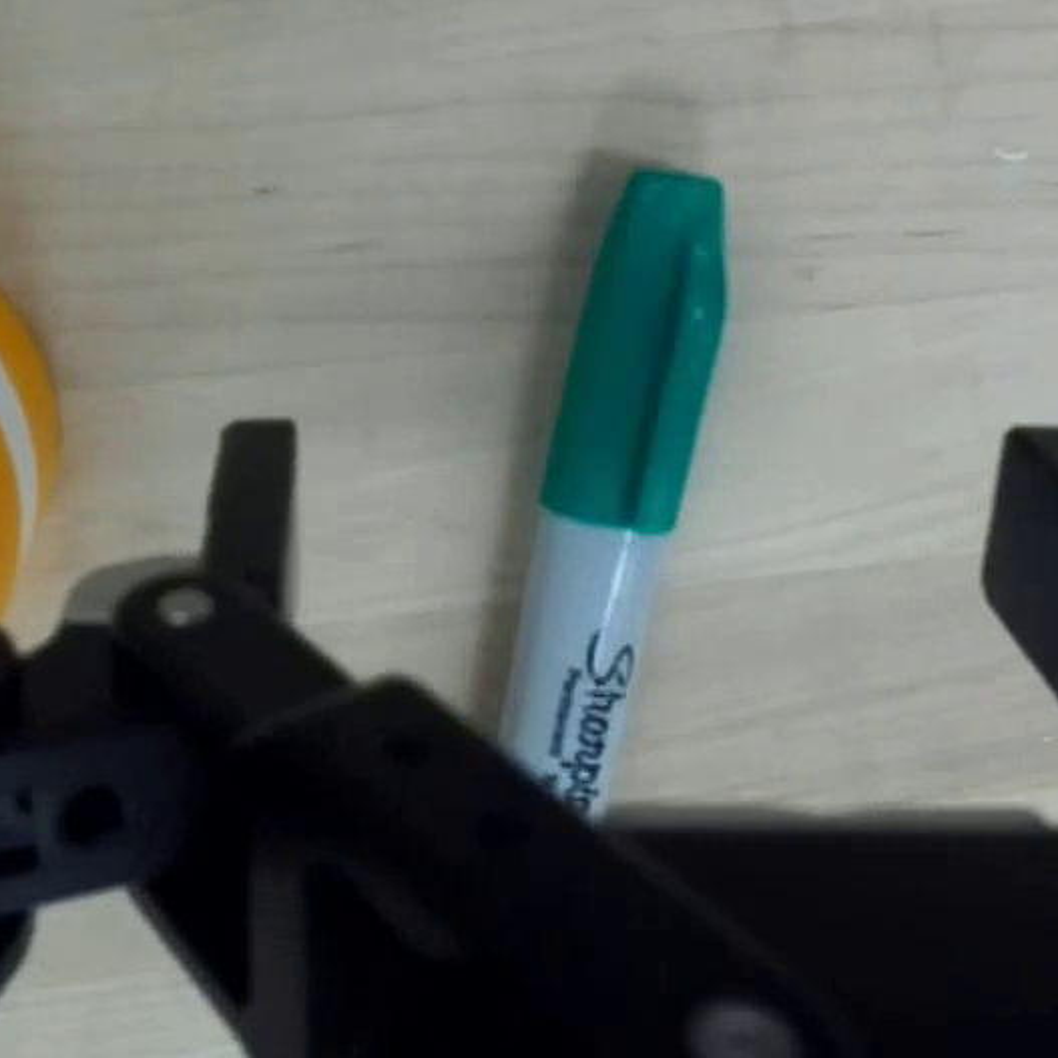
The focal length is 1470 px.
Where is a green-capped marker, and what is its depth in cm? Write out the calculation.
Position in the image: (641, 362)
Endpoints: (546, 471), (679, 503)
Size in pixels = √((679 - 546)² + (503 - 471)²) = 137 px
Real size ≈ 2.0 cm
Depth = focal length · real size / size in pixels = 1470 · 2.0 / 137 = 21.5 cm
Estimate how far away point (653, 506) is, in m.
0.22
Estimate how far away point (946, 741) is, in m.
0.24
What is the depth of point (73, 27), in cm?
21.0
